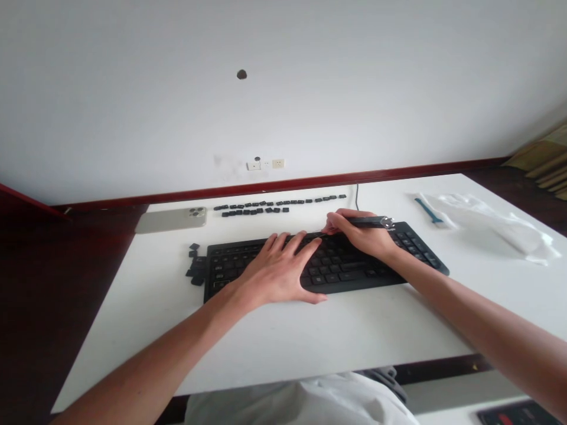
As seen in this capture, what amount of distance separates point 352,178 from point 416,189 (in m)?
0.978

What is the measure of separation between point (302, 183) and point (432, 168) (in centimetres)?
132.9

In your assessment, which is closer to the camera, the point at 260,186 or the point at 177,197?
the point at 260,186

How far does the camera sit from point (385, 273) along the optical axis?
330 mm

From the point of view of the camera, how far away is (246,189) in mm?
1289

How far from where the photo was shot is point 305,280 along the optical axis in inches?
12.63

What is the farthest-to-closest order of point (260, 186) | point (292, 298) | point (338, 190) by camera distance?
point (260, 186), point (338, 190), point (292, 298)

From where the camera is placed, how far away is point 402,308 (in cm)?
31.2

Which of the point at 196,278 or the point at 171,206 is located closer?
the point at 196,278

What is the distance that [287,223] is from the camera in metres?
0.425

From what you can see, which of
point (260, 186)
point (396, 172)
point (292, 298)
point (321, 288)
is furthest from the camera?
point (396, 172)

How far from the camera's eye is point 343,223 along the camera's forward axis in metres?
0.313

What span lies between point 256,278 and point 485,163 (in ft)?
8.263

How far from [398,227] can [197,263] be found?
1.380 feet

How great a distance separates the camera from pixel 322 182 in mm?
1341

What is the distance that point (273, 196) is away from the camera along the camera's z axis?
1.591 feet

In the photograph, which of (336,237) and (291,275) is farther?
(336,237)

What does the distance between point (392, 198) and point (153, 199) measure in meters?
1.643

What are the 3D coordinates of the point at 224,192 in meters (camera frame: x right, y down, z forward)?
(-0.443, -0.194, 1.337)

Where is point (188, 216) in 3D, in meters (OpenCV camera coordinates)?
(-0.236, 0.012, 0.438)

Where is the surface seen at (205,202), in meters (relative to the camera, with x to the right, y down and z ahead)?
(-0.206, -0.035, 0.470)

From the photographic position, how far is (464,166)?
1777mm

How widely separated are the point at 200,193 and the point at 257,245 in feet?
3.891
